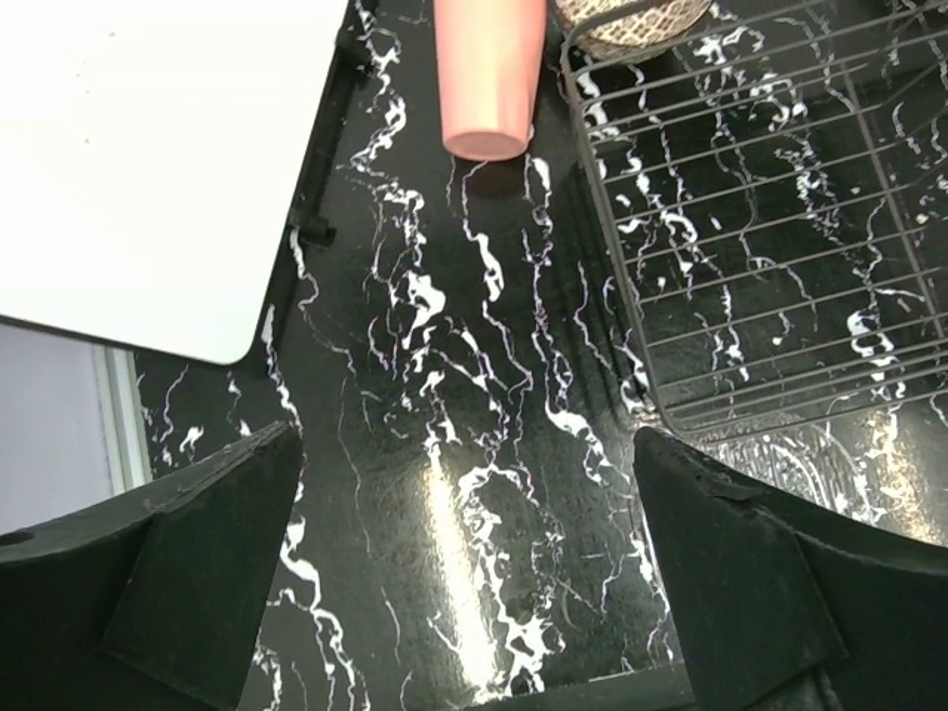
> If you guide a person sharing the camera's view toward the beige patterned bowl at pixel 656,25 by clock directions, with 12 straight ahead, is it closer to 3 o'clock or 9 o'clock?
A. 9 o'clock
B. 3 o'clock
B
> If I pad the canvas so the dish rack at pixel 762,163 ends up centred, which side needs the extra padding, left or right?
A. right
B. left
A
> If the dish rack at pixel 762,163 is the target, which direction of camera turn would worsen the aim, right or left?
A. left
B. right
A
